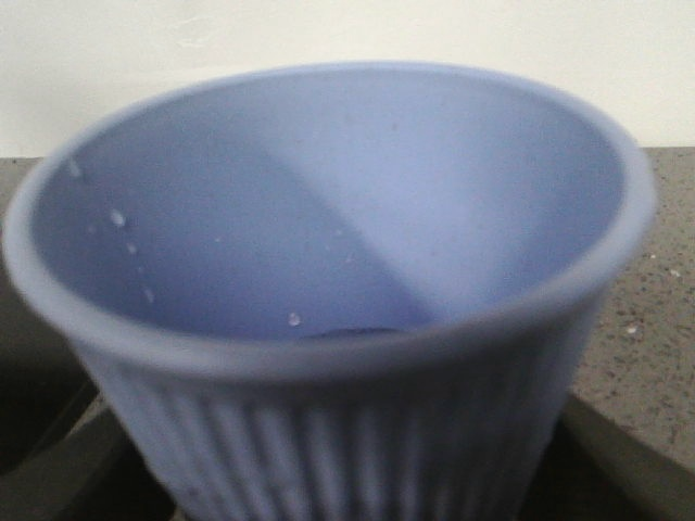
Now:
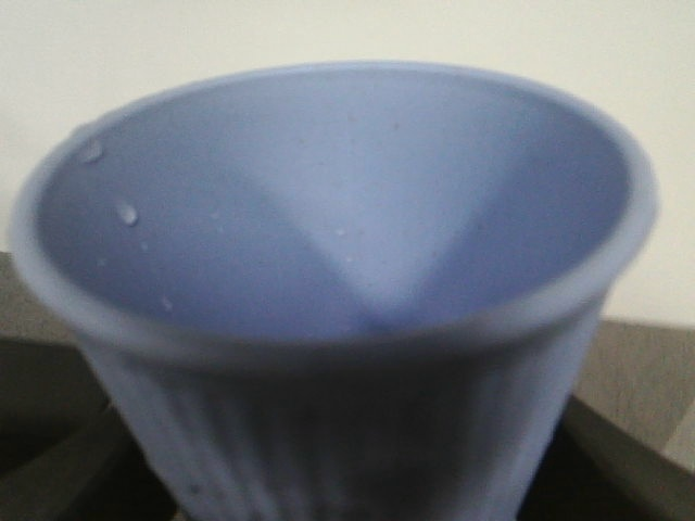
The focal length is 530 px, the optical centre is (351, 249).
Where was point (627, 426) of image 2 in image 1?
out of view
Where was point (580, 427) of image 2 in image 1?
on the gripper
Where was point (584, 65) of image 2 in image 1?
out of view
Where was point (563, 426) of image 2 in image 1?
on the gripper
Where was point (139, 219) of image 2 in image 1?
moved
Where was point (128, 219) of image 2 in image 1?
moved
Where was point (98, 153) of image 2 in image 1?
moved
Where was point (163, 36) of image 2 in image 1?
out of view
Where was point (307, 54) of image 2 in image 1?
out of view
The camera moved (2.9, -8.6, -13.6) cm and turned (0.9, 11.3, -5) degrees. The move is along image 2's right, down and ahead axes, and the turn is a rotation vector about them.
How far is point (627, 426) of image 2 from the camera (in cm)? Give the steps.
Same point in image 1: out of view, so can't triangulate
Depth ≈ 36.5 cm
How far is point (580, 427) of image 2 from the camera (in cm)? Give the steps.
Same point in image 1: it moves with the camera, so can't triangulate
Depth ≈ 8.2 cm
